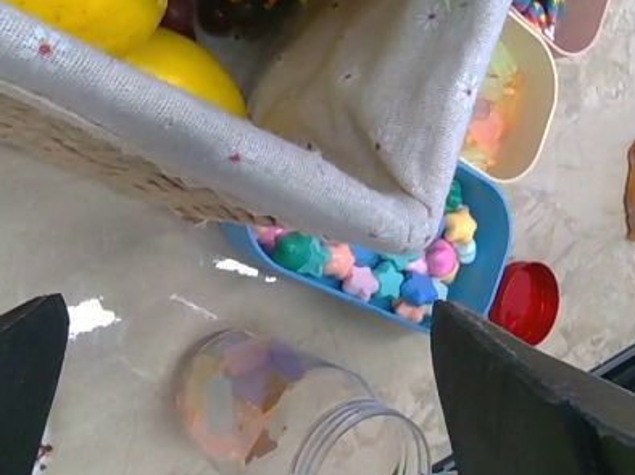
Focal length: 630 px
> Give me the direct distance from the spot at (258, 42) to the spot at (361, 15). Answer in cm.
around 10.1 cm
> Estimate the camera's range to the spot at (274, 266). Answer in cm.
around 31.4 cm
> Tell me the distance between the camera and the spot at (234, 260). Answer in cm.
around 34.8 cm
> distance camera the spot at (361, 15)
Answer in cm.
around 23.6 cm
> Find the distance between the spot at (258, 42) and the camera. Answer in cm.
around 32.3 cm
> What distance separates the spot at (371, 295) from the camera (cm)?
around 39.2 cm
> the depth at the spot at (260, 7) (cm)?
around 30.7 cm
